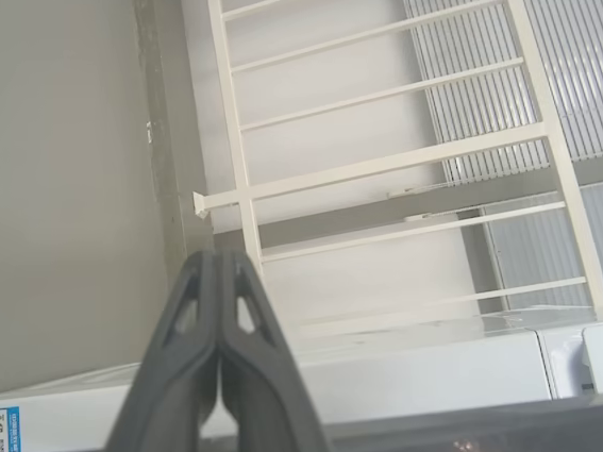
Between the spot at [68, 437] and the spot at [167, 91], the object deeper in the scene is the spot at [167, 91].
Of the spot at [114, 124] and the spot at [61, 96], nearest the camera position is the spot at [61, 96].
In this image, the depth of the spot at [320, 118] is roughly 1194 millimetres.
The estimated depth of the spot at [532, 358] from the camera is 471 millimetres.
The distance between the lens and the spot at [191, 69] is 1260 millimetres.
